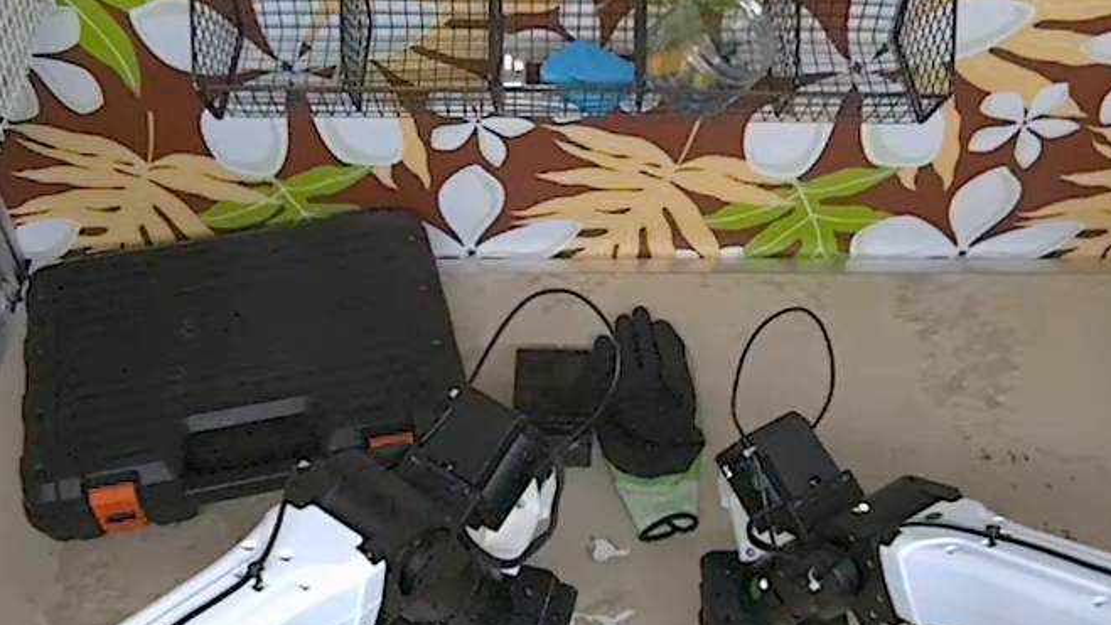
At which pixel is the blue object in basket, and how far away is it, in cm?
(587, 76), 95.5 cm
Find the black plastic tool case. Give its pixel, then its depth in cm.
(162, 378), 107.1 cm
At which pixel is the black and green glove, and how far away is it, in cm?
(641, 361), 113.2 cm
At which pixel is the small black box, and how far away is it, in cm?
(547, 389), 106.1 cm
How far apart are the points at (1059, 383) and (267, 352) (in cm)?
72.1
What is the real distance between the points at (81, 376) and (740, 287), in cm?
62.9
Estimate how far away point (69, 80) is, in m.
1.097
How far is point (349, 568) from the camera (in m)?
0.570
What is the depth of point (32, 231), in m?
1.234
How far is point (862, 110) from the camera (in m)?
1.119
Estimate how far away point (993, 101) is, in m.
1.118
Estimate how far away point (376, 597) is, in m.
0.588
